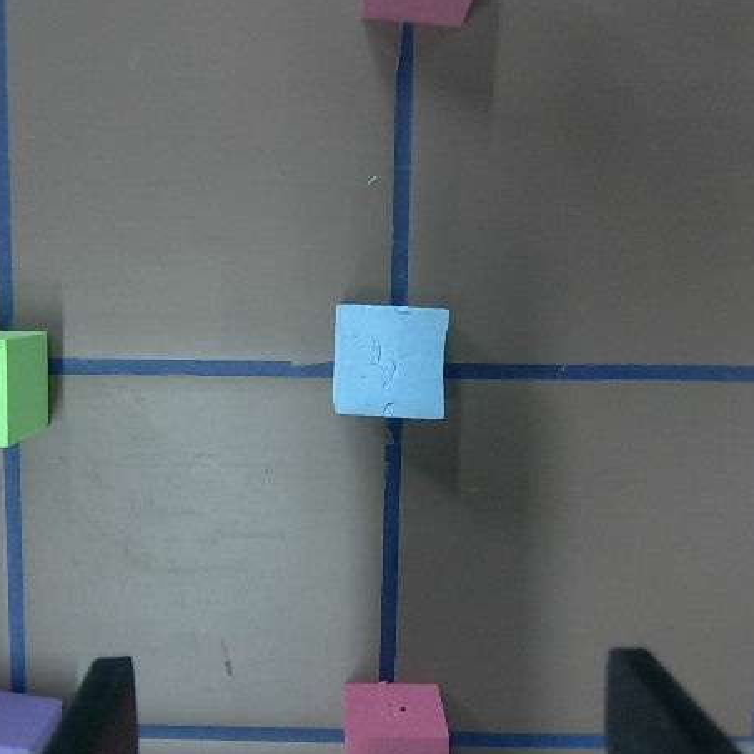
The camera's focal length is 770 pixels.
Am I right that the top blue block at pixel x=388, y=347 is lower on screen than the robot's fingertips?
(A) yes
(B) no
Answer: B
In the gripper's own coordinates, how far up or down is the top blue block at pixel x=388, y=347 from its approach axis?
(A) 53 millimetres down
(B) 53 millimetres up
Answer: B
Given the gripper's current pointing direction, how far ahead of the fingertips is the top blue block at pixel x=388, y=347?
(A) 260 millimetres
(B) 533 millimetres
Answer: A
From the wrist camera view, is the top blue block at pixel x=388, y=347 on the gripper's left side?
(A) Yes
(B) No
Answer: B
